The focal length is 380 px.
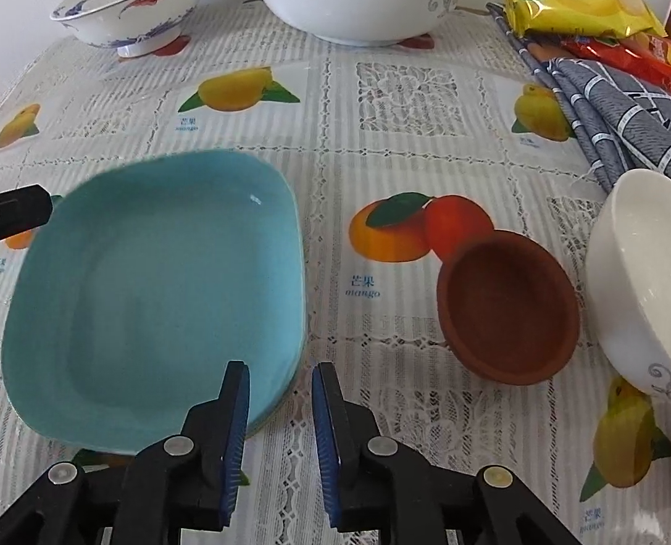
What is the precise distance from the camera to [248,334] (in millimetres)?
159

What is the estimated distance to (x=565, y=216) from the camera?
0.703 feet

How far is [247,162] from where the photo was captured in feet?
0.571

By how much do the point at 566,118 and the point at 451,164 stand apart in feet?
0.470

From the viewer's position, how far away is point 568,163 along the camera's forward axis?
9.29 inches

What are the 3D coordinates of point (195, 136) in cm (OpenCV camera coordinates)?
(-9.5, -9.6, 24.2)

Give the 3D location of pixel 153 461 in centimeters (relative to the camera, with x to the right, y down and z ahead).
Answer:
(-3.4, 3.7, 6.1)

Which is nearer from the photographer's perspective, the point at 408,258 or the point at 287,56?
the point at 408,258

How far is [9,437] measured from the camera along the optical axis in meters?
0.136

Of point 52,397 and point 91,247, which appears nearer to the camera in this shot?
point 52,397

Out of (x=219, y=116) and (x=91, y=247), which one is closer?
(x=91, y=247)

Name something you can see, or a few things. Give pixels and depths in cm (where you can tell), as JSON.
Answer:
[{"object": "teal plates", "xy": [155, 290], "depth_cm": 16.8}, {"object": "cloth", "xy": [643, 129]}]

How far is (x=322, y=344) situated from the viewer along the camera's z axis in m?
0.173

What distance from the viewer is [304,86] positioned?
10.36 inches

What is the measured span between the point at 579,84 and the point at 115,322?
351 millimetres

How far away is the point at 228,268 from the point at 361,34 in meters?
0.231

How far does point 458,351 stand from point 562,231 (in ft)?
0.417

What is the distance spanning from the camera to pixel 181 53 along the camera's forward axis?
31.0 cm
